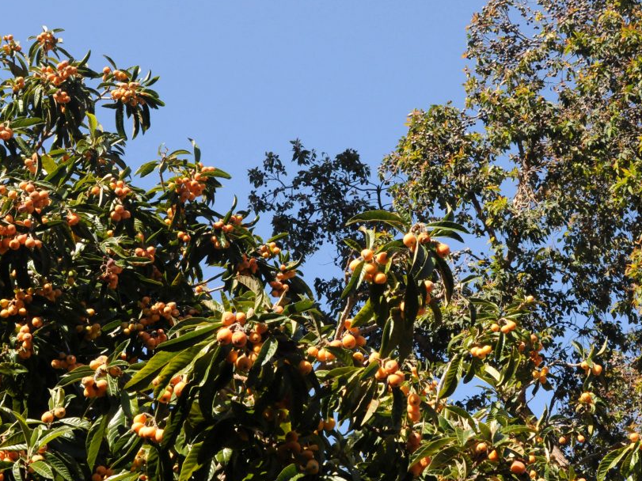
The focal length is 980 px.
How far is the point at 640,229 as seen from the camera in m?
13.4

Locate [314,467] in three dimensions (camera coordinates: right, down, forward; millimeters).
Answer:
(-27, 968, 4151)

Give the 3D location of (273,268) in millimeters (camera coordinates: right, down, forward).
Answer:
(-308, 183, 6380)

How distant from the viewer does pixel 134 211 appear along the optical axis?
6.17 m

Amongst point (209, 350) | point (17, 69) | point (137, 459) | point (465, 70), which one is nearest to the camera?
point (209, 350)

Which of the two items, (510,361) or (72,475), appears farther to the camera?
(510,361)

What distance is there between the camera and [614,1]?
50.3 ft

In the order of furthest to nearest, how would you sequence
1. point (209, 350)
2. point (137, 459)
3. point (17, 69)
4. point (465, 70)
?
point (465, 70), point (17, 69), point (137, 459), point (209, 350)

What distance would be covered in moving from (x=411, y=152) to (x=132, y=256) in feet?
28.6

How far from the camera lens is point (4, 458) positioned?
4167mm

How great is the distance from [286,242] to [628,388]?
5.64 metres

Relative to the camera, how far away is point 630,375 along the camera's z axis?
1351 cm

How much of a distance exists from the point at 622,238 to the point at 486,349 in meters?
9.40

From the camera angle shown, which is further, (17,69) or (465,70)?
(465,70)

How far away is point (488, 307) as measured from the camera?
527cm

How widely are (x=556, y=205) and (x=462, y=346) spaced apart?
8370mm

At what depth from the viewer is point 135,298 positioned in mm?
5676

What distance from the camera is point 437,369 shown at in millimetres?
5854

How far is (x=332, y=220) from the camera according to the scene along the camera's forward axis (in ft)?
52.6

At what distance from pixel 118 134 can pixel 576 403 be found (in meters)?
3.72

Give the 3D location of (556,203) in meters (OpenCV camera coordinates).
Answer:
(3.16, -0.49, 13.16)

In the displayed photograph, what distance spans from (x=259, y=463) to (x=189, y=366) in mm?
744

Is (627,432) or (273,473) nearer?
(273,473)
